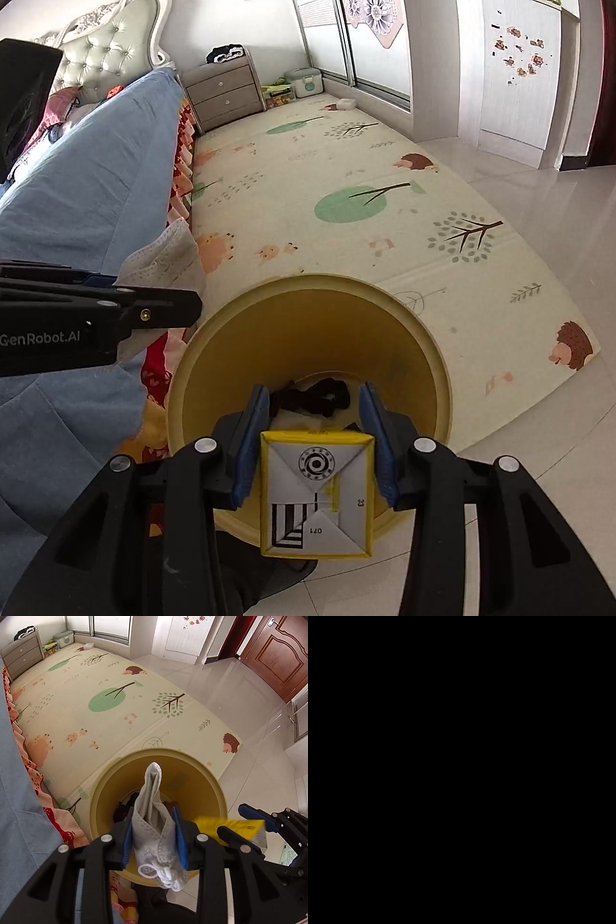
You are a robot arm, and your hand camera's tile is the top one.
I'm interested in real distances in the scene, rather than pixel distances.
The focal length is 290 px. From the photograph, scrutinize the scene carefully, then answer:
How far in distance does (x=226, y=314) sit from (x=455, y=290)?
1.605 ft

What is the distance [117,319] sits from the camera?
0.230ft

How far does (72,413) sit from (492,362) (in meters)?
0.638

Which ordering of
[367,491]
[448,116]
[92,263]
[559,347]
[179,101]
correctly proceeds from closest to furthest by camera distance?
[367,491] → [92,263] → [559,347] → [448,116] → [179,101]

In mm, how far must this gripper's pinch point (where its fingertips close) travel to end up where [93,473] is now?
207

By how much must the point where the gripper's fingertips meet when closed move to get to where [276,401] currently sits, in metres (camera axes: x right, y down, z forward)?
(-0.057, 0.119, 0.352)

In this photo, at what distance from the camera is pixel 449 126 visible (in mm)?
927

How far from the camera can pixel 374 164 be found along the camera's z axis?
2.926 feet

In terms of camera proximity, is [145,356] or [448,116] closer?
[145,356]

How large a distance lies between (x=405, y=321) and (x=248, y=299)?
0.177 metres

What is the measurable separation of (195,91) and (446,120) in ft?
4.356

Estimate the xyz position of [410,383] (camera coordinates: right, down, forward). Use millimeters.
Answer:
(121, 89, 321)

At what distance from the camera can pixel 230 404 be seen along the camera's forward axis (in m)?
0.379

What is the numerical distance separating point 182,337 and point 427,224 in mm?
650

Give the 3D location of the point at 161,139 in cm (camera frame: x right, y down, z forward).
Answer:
(-43.9, -50.9, 68.6)

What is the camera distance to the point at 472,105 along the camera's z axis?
31.04 inches

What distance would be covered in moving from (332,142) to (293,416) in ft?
3.392

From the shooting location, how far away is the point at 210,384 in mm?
335

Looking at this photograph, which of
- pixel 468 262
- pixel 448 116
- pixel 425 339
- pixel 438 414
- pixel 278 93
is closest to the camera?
pixel 438 414

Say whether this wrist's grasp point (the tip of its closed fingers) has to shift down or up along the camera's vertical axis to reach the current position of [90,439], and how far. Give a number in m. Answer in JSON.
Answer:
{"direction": "down", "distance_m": 0.069}

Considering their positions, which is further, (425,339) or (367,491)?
(425,339)

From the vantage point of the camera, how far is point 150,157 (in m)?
0.590

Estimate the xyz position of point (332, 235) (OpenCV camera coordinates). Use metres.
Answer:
(0.061, -0.184, 0.732)

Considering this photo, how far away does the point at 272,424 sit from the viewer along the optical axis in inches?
18.19

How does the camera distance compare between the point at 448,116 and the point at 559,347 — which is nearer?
the point at 559,347

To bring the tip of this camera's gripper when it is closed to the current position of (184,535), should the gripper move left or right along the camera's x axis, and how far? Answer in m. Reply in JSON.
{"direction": "left", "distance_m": 0.028}

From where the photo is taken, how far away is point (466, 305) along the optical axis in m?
0.556
